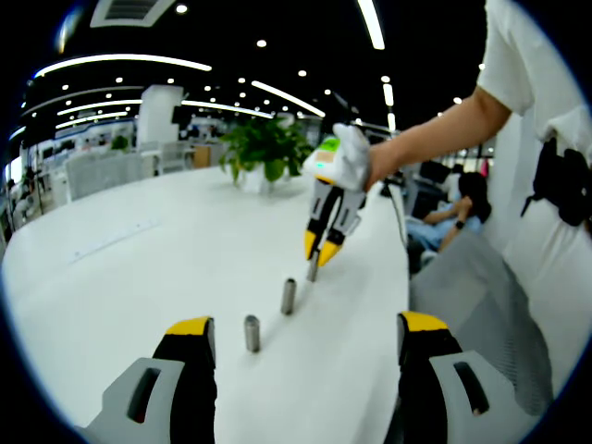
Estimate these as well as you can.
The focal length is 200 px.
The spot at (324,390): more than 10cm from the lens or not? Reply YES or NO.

YES

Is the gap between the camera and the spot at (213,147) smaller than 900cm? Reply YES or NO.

YES

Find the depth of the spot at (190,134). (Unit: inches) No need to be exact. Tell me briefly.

The spot at (190,134) is at a depth of 179in.

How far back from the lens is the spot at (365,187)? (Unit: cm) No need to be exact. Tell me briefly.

The spot at (365,187) is at a depth of 26cm.

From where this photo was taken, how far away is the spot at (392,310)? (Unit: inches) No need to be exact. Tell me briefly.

In camera coordinates, the spot at (392,310) has a depth of 11in.

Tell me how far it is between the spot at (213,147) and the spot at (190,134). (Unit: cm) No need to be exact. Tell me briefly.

Taking depth into account, the spot at (213,147) and the spot at (190,134) are 172cm apart.

